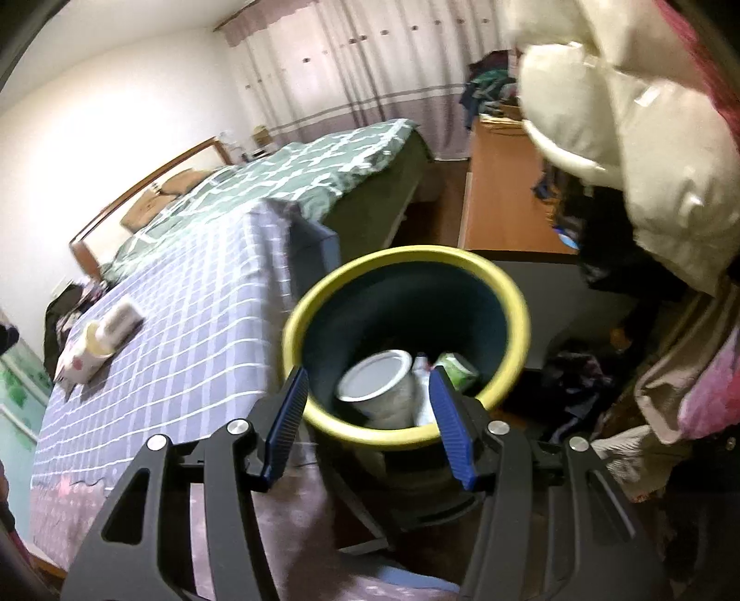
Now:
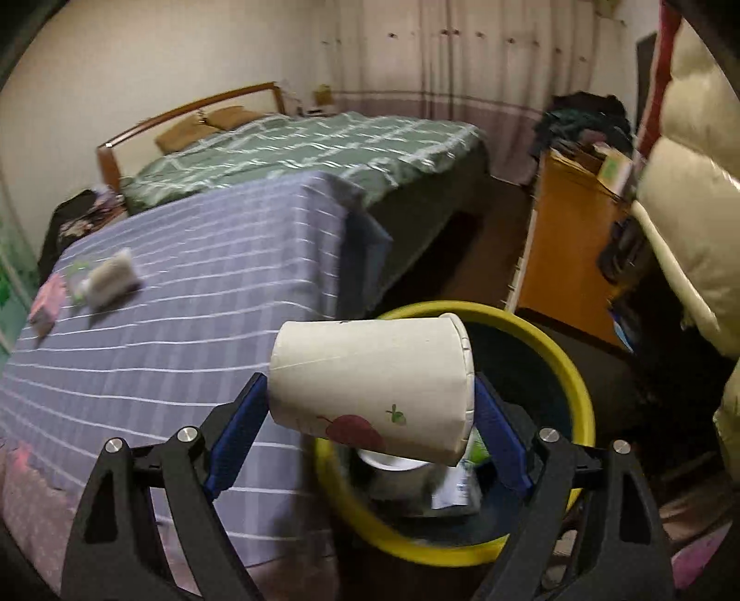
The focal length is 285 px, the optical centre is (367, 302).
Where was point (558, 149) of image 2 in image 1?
[486, 112]
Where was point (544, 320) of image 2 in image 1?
[493, 254]
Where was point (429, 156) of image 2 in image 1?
[365, 159]
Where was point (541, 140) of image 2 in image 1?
[469, 110]
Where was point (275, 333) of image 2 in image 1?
[241, 303]
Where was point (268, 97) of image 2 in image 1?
[212, 153]
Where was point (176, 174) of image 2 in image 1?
[149, 247]
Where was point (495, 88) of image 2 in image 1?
[414, 77]
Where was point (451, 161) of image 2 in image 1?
[388, 157]
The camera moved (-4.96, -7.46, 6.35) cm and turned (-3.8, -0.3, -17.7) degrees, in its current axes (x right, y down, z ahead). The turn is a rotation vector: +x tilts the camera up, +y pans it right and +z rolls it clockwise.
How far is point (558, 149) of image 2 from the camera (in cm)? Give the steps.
Match in image 1: (486, 112)
Lens distortion: too large to triangulate
Depth ≈ 126.6 cm
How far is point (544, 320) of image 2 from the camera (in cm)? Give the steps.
Match in image 1: (493, 254)
Lens distortion: too large to triangulate
Depth ≈ 41.8 cm
